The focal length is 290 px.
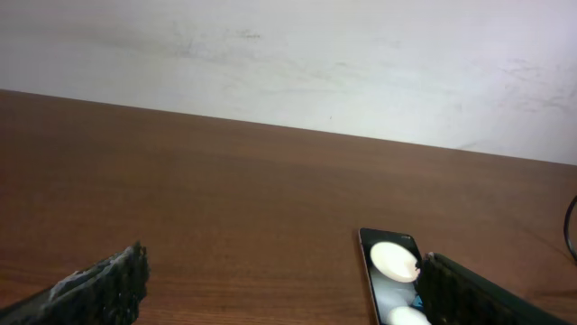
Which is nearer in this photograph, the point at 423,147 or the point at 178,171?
the point at 178,171

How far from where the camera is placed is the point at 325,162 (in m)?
0.522

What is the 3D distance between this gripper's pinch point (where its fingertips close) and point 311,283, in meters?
0.220

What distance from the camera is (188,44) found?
543 millimetres

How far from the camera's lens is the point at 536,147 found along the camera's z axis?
0.678 m

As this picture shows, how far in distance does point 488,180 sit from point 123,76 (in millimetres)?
736

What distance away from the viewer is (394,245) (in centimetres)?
35.0

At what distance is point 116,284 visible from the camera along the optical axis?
78 mm

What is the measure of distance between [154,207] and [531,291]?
452 millimetres

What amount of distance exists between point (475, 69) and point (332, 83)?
0.291m

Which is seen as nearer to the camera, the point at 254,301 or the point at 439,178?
the point at 254,301

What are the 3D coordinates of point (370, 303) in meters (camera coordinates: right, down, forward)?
(0.080, 0.137, 0.285)

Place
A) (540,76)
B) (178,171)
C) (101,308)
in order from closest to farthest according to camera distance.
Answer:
(101,308), (178,171), (540,76)

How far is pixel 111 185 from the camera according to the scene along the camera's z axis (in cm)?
37.5

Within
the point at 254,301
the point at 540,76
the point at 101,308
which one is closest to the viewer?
the point at 101,308

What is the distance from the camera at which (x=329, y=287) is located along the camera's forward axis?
11.58 inches

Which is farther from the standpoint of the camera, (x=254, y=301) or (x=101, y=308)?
(x=254, y=301)

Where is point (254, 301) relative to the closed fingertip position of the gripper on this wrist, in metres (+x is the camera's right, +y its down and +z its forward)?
(-0.031, 0.093, 0.173)

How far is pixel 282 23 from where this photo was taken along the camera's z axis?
0.531 metres

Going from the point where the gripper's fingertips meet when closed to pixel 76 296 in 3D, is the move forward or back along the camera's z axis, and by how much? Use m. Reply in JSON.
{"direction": "back", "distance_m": 0.031}

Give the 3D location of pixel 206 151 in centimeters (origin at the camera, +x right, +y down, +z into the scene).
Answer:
(-13.6, -2.0, 48.8)

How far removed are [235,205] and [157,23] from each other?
1.234ft

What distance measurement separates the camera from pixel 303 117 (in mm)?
621

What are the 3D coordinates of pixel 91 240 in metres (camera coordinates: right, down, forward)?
(-0.202, 0.079, 0.297)

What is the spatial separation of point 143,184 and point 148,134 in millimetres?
149

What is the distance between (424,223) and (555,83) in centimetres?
48.3

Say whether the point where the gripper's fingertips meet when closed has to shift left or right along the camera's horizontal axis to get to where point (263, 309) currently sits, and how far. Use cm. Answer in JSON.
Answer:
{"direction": "left", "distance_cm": 2.2}
